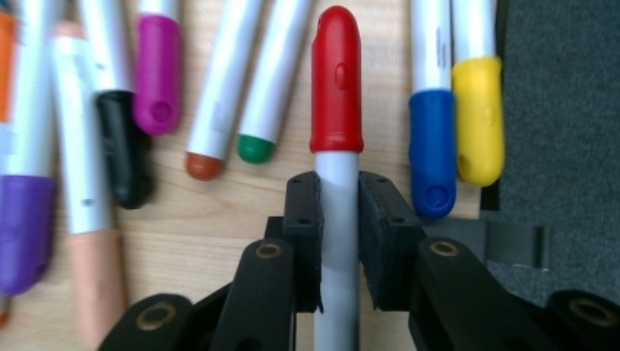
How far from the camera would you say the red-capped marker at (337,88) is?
About 91 mm.
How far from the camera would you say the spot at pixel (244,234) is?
About 133 mm.
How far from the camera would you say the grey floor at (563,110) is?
About 737 mm.
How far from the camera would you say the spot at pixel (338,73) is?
About 91 mm.
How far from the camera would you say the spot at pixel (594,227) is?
About 706 mm.
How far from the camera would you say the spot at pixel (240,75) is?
About 133 mm.
